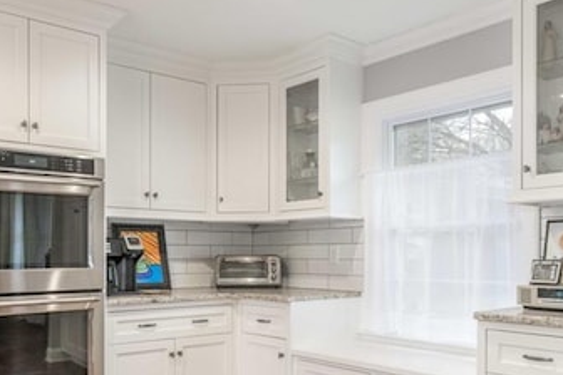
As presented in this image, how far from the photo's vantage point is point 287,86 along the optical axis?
13.3 feet

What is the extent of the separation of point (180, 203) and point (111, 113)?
0.74 m

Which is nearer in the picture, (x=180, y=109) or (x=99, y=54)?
(x=99, y=54)

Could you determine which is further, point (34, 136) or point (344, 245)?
point (344, 245)

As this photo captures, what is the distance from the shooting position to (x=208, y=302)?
12.0 ft

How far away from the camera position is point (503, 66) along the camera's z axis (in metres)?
3.27

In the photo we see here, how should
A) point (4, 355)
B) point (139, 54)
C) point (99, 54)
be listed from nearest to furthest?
point (4, 355), point (99, 54), point (139, 54)

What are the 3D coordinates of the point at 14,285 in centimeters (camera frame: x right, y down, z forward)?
(-130, 48, 279)

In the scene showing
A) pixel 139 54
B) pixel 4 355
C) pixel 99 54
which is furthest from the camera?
pixel 139 54

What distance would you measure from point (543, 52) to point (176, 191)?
7.57 feet

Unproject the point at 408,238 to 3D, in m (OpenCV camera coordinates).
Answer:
(0.76, 0.32, 3.61)

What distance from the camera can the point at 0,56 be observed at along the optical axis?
292cm

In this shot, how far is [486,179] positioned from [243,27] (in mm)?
1620

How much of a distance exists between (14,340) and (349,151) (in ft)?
7.42

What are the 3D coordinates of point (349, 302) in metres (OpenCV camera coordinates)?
(0.43, 0.74, 3.77)

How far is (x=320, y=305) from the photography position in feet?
11.9

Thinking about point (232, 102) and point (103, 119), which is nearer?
point (103, 119)

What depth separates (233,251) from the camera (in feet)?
14.8

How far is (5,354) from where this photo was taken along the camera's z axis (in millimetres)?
2754

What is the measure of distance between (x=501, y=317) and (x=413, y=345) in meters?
1.10

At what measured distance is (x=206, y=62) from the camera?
4.16 metres

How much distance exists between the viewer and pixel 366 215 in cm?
386

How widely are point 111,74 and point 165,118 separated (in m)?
0.44
